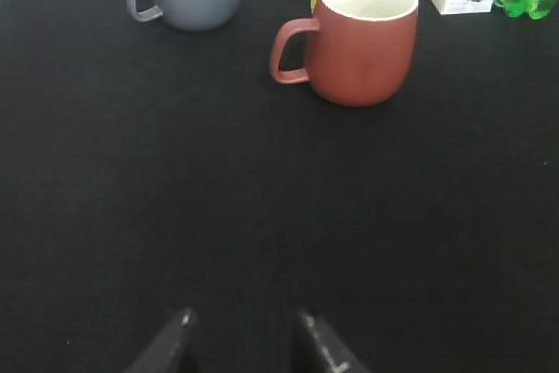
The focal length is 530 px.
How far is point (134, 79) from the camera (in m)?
0.47
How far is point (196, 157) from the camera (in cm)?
40.1
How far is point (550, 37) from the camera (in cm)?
51.5
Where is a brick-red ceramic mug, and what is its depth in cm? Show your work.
Pixel: (361, 38)
Edges: (301, 18), (411, 57)
Span in the image = √((411 - 301)² + (57 - 18)²) = 117 px
Physical span ≈ 9.3 cm
Depth = focal length · physical span / span in the image = 530 · 9.3 / 117 = 42.1 cm
